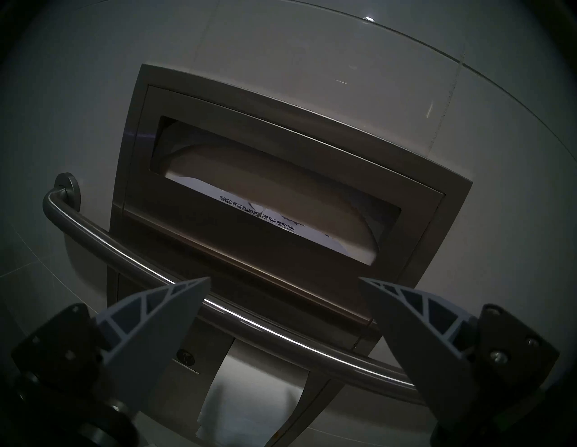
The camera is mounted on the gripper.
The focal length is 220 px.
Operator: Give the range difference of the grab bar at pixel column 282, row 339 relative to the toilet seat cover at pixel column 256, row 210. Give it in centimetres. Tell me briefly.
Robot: Something like -5.2cm.
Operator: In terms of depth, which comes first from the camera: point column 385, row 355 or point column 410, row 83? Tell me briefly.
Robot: Point column 410, row 83.
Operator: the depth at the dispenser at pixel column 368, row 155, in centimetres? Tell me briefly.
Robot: Approximately 23.1cm.
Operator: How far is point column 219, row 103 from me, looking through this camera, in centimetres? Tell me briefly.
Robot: It's roughly 24.9cm from the lens.
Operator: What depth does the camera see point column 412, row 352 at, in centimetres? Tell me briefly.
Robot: I'd say 6.8cm.
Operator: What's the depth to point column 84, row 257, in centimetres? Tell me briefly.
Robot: The depth is 36.6cm.
